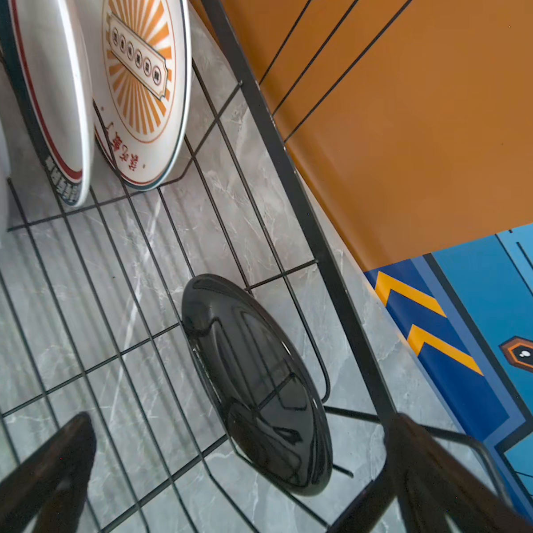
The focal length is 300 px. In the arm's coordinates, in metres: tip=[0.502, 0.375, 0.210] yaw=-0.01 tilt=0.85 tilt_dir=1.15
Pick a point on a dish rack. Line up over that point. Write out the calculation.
Dish rack: at (132, 517)
Spot straight below the gripper: (152, 381)
Error right in the picture: about -0.007 m
Error up in the picture: about -0.093 m
Picture right, in the arm's axes = (cos(yaw), sin(yaw)) = (cos(-0.01), sin(-0.01)) = (1.000, -0.010)
Picture up, in the arm's axes = (-sin(yaw), cos(yaw)) = (0.010, 1.000)
Move = error right * picture right + error up * picture up = -0.007 * (1.000, -0.010) + (-0.093) * (0.010, 1.000) = (-0.008, -0.093) m
New position = tip + move = (0.502, 0.375) + (-0.008, -0.093) = (0.494, 0.282) m
Length of the move = sqrt((-0.008)^2 + (-0.093)^2) = 0.093 m
Lined up before the move (within 0.02 m)? 0.093 >= 0.02, so no
